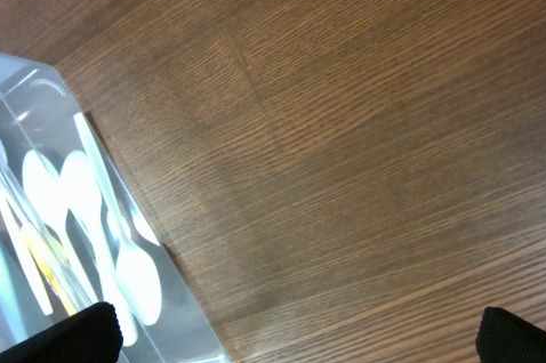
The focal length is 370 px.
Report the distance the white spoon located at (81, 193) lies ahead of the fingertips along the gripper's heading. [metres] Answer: 0.186 metres
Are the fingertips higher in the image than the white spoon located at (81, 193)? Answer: no
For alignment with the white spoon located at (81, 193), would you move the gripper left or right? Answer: left
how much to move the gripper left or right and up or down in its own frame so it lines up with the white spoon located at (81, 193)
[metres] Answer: left: 0.170 metres and down: 0.053 metres
